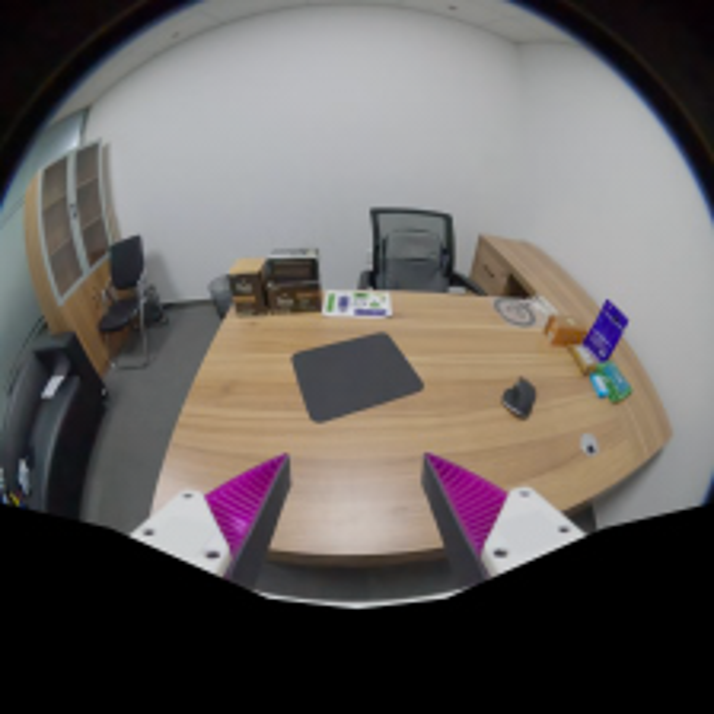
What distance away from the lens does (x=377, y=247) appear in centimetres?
123.6

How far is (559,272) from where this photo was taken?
1184 mm

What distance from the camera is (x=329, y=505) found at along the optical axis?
413mm

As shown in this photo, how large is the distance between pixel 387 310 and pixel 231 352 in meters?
0.45

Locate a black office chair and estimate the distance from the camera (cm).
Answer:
(409,247), 116.9 cm

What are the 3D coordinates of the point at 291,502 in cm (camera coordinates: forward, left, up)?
(41.2, 11.0, -24.4)

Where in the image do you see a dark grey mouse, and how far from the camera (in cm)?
[517,400], 54.6 cm

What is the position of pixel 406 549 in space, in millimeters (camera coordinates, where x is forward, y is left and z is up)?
(356, -77, -306)

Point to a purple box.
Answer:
(607, 323)

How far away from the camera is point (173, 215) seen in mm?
1559

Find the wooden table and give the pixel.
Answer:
[288, 447]

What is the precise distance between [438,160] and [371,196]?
0.53 metres

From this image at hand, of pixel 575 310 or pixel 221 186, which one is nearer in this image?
pixel 575 310

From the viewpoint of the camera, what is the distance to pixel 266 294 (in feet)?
2.47

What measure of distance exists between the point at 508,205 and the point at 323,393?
1.98m

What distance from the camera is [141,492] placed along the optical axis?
0.97 metres

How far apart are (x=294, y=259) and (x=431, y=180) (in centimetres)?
142.0

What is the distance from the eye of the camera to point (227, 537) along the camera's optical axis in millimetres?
76

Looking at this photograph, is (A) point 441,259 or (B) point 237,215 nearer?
(A) point 441,259

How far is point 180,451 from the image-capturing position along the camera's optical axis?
0.46 metres

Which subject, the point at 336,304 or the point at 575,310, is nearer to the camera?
the point at 336,304
